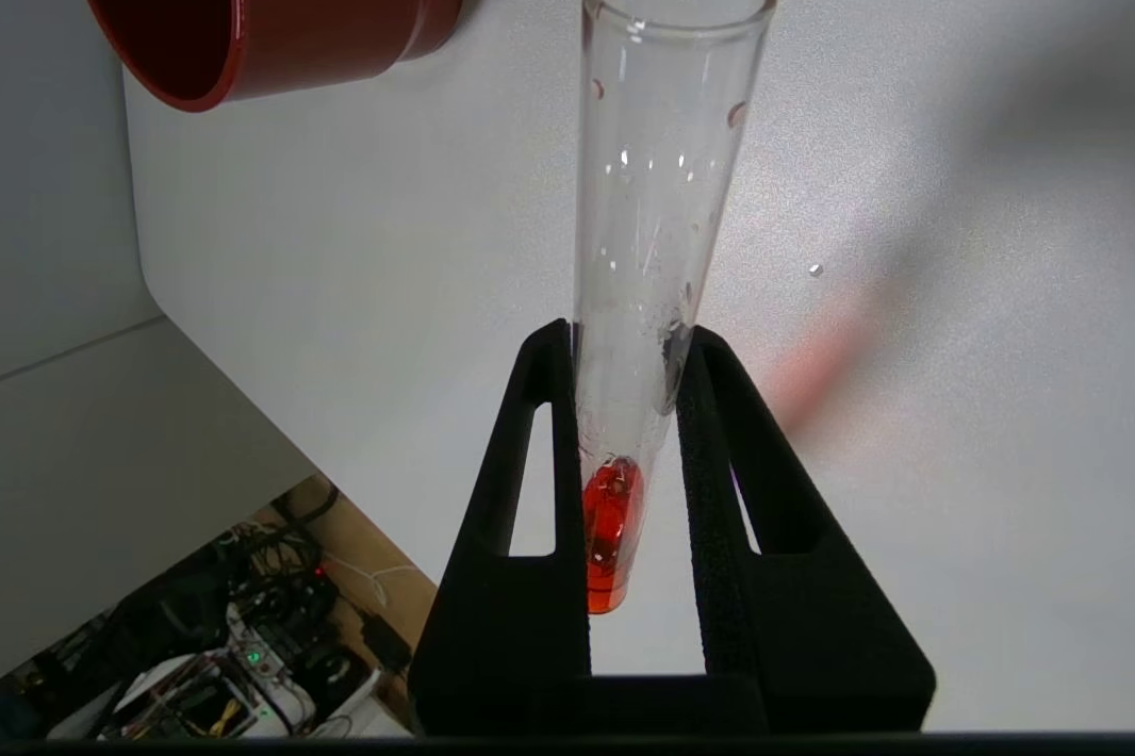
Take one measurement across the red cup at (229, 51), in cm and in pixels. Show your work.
True size ~ 9.7 cm
Edges: (115, 51), (431, 51)
Size in pixels = 431 - 115 = 316 px
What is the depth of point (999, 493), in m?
0.199
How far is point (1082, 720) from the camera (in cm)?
21.2
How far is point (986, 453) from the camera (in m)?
0.196
